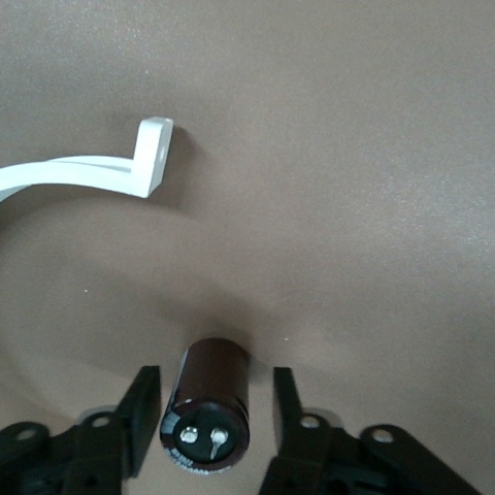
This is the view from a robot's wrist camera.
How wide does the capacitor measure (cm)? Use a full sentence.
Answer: A gripper closing on the capacitor needs an opening of about 2.6 cm.
